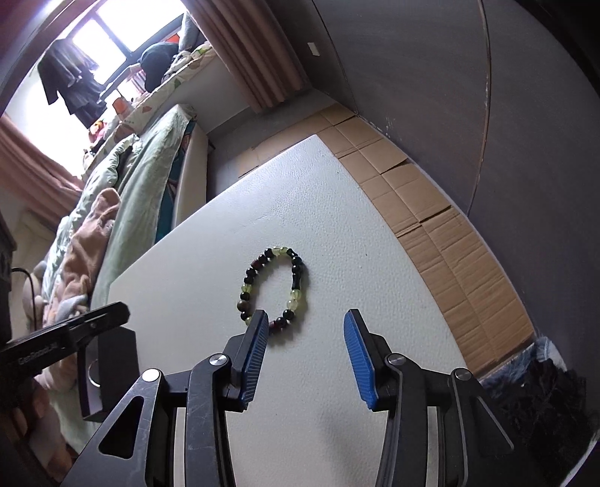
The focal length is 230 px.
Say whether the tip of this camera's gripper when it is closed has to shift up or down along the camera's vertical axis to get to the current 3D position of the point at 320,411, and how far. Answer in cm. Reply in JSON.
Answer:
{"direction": "down", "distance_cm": 5.7}

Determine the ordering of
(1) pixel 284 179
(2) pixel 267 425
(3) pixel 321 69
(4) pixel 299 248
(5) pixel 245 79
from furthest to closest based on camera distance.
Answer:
(5) pixel 245 79
(3) pixel 321 69
(1) pixel 284 179
(4) pixel 299 248
(2) pixel 267 425

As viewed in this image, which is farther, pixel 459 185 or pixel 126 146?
pixel 126 146

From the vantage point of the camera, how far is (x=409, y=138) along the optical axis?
25.22 inches

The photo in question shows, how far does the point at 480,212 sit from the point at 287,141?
946mm

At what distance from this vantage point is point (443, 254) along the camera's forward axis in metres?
0.534

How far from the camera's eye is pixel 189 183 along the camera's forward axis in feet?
2.752

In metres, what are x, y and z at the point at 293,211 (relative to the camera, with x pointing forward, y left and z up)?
(0.200, 0.009, 0.041)

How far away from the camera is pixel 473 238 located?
508mm

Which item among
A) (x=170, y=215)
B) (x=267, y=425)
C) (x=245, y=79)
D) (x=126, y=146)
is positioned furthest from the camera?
(x=245, y=79)

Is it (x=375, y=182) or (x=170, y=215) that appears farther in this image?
(x=375, y=182)

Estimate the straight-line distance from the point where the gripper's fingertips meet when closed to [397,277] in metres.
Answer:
0.062

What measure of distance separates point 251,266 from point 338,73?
1.080 m

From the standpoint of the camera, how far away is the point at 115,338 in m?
0.192

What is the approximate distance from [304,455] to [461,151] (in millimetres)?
628

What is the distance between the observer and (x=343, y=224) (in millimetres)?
170

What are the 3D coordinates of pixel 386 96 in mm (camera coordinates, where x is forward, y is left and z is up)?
(600, -278, 540)

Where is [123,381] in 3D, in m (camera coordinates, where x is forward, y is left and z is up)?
(0.166, 0.196, -0.135)

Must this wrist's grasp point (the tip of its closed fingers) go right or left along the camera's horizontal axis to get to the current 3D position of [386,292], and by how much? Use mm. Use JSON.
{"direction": "right", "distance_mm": 50}

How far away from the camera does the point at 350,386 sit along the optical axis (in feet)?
0.389

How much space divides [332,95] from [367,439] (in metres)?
1.454

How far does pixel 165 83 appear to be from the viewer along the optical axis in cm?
99.0

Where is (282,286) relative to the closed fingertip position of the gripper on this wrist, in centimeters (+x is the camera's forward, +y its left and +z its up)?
(4.1, 1.6, 1.5)

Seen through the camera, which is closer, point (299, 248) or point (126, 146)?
point (299, 248)

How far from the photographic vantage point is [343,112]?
101.4 cm

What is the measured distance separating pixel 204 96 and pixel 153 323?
1.590 meters

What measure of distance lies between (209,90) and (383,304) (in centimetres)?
168.2
